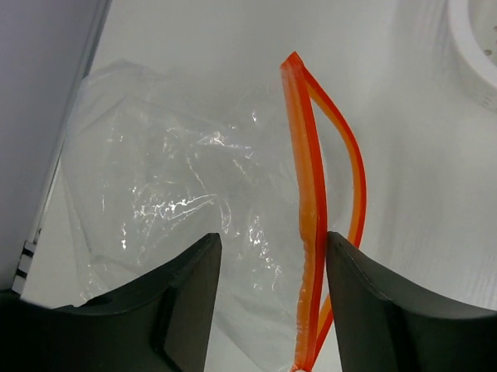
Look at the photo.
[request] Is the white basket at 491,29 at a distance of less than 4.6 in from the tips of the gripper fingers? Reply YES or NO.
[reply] NO
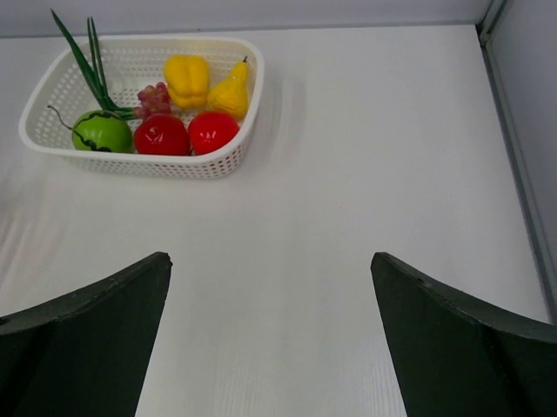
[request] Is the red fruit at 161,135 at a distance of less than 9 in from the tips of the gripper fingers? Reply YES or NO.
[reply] NO
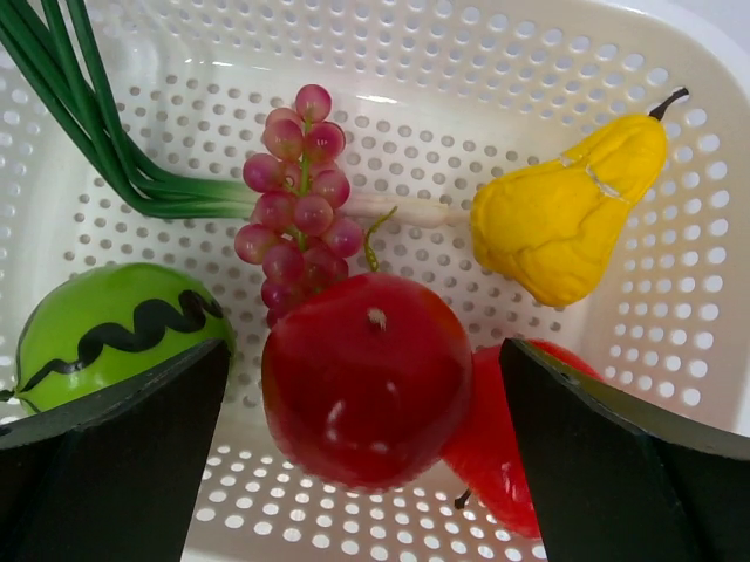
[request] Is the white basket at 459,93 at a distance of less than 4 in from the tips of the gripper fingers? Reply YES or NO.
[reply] NO
